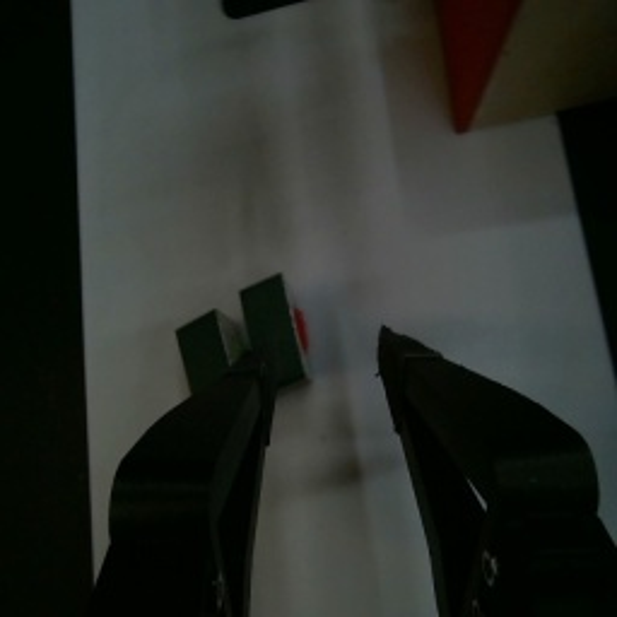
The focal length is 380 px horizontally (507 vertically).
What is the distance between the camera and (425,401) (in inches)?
4.28

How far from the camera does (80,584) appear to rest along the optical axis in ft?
0.632

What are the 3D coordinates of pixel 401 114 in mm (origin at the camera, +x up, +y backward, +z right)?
(82, -211, 51)

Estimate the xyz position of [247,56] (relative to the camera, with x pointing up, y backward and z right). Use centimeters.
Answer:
(11.3, -22.3, -3.8)

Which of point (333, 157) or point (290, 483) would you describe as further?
point (333, 157)

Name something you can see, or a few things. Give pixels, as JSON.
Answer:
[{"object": "sushi", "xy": [249, 338]}]

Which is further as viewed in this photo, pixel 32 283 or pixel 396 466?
pixel 32 283

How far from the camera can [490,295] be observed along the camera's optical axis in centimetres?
19.5

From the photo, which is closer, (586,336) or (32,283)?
(586,336)

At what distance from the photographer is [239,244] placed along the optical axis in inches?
8.20

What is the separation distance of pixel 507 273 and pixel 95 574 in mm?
244

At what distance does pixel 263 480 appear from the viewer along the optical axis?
19.2 cm

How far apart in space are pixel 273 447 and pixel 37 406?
0.133m

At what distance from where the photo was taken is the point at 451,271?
19.8cm

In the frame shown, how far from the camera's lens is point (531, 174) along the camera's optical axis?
20.2 centimetres

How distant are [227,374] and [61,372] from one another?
149 millimetres

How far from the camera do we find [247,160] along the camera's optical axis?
0.214 meters

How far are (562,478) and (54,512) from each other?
0.231m
